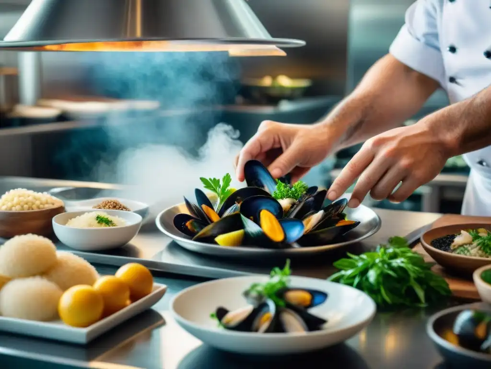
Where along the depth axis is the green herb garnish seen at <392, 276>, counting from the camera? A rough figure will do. That's 1.22 meters.
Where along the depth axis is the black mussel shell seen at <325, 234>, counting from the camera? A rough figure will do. That's 1.38 meters.
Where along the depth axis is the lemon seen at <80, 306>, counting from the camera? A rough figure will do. That's 1.10 meters.
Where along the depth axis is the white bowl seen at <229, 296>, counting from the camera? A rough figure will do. That's 1.15 meters.
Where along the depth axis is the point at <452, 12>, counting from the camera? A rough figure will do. That's 2.01 meters.
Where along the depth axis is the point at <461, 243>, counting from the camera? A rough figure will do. That's 1.36 meters.
